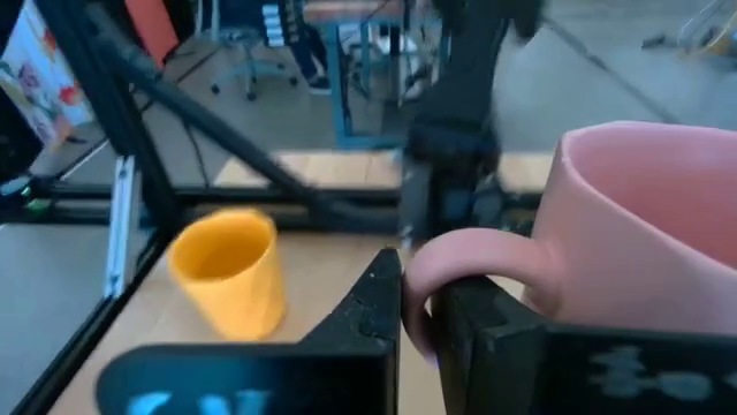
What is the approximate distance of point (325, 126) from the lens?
2395 millimetres

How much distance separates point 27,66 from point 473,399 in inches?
120.68

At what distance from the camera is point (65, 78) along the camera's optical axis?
7.945 feet

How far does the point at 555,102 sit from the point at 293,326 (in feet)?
8.48

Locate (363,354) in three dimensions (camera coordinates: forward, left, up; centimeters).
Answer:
(3.5, 0.1, -1.4)

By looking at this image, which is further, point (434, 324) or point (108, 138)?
point (108, 138)

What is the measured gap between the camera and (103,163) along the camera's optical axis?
7.342 ft

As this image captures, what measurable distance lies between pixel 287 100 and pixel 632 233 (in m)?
2.85

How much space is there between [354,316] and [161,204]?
1.515 ft

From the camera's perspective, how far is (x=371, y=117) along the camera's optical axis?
2.23 m

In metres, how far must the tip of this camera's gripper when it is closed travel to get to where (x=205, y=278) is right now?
0.27

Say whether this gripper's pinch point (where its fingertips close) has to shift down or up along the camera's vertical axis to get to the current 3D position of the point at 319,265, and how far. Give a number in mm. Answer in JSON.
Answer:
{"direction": "down", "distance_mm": 46}

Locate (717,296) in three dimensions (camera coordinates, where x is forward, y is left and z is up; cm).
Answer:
(6.1, -5.7, -1.5)

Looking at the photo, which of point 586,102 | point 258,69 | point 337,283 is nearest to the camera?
point 337,283

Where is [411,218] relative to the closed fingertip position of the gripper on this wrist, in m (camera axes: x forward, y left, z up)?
(0.323, -0.038, 0.006)

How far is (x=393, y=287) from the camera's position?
3.13 inches

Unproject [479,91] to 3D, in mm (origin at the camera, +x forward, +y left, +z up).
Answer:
(352, -103, 108)

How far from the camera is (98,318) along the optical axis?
1.233 ft

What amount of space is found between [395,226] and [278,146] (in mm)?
1917

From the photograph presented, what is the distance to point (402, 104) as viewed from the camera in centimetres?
229.6

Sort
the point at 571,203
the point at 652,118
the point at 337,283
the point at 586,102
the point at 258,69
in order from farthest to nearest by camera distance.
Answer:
the point at 258,69, the point at 586,102, the point at 652,118, the point at 337,283, the point at 571,203

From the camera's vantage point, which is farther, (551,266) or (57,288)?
(57,288)

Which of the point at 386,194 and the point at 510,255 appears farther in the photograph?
the point at 386,194

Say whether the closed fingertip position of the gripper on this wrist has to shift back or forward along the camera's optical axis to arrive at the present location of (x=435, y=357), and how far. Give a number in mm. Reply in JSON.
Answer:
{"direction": "back", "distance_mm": 25}

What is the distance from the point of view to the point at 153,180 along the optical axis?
43.4 cm

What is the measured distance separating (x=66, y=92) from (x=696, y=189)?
3.21 m

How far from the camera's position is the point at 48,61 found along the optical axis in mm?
2313
